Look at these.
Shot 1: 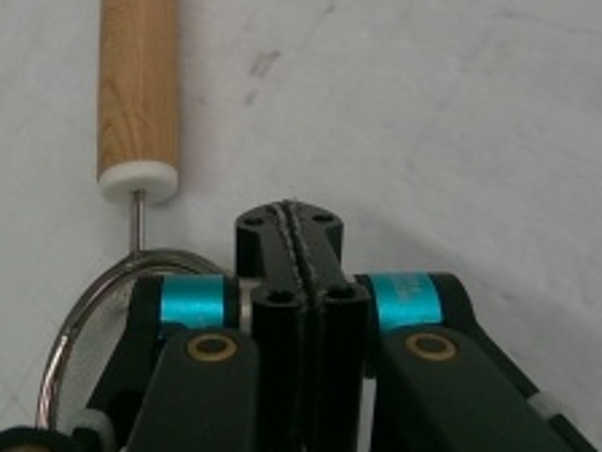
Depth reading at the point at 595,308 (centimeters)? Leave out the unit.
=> 10.8
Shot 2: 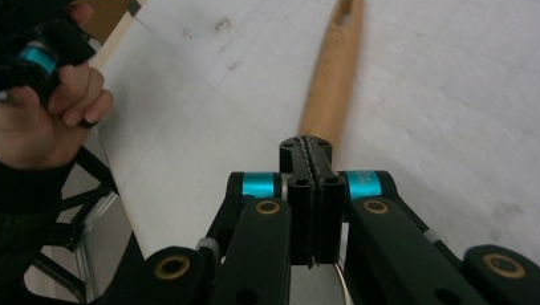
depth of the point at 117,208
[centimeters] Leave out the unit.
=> 138.7
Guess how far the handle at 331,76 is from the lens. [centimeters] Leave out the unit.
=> 15.9
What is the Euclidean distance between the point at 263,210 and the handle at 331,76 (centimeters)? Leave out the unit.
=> 11.1
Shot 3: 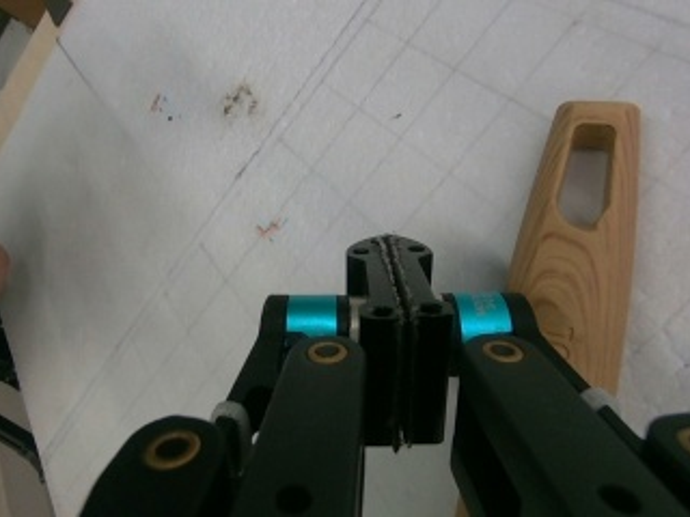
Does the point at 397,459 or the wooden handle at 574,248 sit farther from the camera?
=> point at 397,459
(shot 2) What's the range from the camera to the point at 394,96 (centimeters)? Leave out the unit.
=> 14.5
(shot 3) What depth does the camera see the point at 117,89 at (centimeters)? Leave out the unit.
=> 22.8
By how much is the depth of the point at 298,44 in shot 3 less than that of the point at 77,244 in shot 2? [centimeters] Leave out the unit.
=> 128.1
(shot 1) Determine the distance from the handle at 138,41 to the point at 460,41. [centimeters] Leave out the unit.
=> 7.9
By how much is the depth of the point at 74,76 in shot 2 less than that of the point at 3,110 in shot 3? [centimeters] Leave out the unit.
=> 11.0
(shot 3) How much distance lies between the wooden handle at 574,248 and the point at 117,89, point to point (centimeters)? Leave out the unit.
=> 22.3
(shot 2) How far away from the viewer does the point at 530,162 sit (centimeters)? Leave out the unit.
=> 10.8
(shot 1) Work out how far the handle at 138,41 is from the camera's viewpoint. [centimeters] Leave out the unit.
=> 15.0
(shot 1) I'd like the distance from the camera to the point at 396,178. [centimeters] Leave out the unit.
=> 12.8
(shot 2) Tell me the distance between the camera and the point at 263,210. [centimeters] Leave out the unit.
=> 7.0
